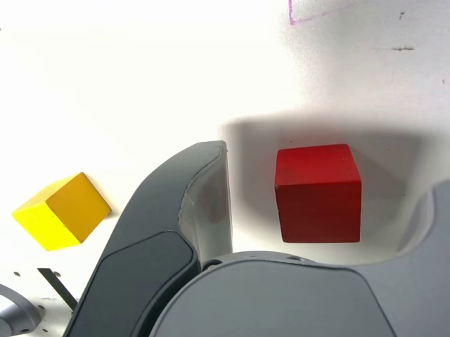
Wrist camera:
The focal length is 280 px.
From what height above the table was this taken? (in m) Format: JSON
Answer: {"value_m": 0.154}
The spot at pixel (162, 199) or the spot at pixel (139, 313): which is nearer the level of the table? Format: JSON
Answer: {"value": "spot at pixel (162, 199)"}
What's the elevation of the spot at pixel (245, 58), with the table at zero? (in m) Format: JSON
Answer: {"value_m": 0.000}
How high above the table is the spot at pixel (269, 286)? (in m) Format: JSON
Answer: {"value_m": 0.118}
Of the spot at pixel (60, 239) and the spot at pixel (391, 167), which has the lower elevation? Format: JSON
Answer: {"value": "spot at pixel (391, 167)"}
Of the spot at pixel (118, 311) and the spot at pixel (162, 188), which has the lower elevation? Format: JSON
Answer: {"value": "spot at pixel (162, 188)"}
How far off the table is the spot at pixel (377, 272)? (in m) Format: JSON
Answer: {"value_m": 0.111}
